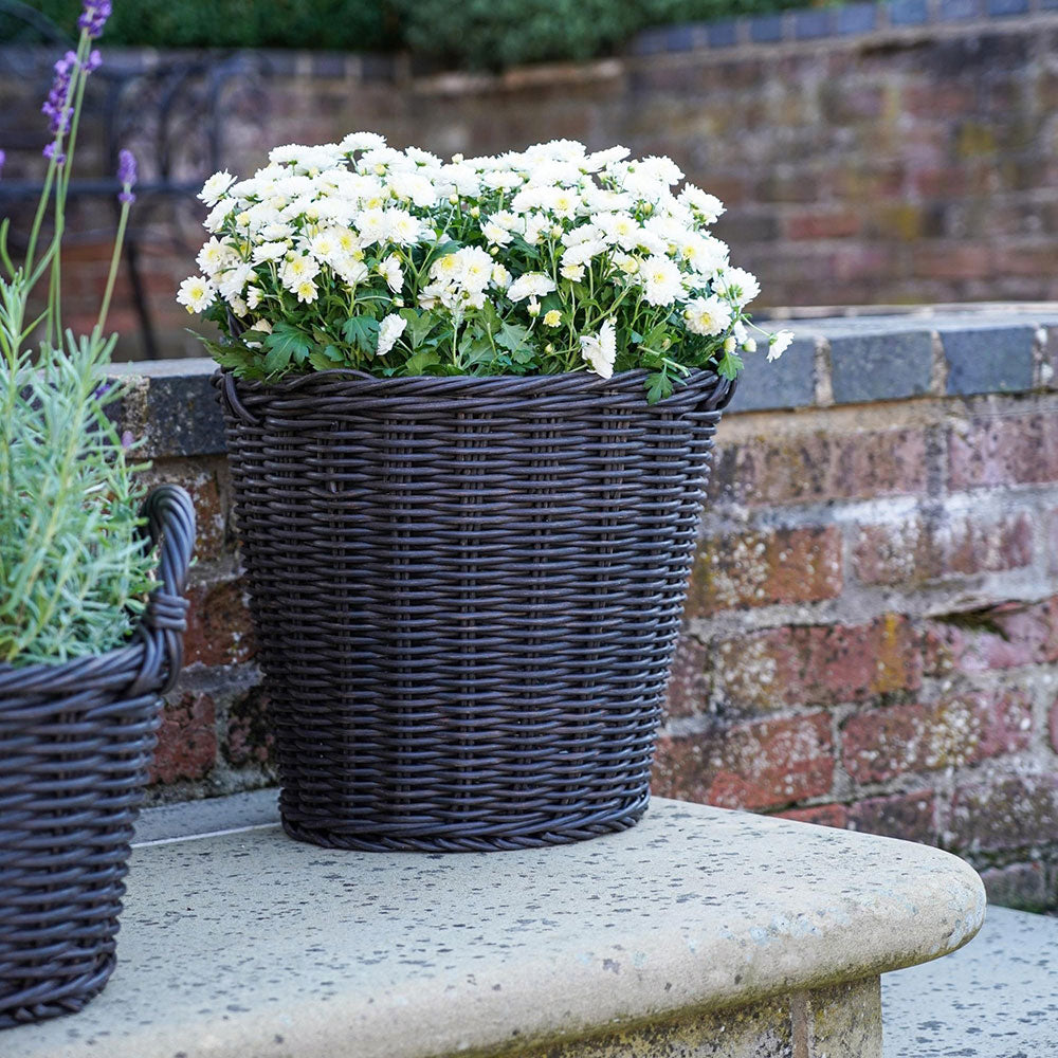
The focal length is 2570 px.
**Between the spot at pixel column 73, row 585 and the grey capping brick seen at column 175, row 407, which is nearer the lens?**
It looks like the spot at pixel column 73, row 585 is nearer.

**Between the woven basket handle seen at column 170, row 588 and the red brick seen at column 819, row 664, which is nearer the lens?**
It looks like the woven basket handle is nearer.

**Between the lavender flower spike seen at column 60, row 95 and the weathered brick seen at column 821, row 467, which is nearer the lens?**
It looks like the lavender flower spike is nearer.

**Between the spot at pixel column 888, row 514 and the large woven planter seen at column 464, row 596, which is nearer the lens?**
It looks like the large woven planter seen at column 464, row 596 is nearer.

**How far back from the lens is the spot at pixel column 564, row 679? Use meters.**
Approximately 1.979 meters.

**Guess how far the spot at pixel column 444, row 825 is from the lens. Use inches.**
The spot at pixel column 444, row 825 sits about 78.5 inches away.

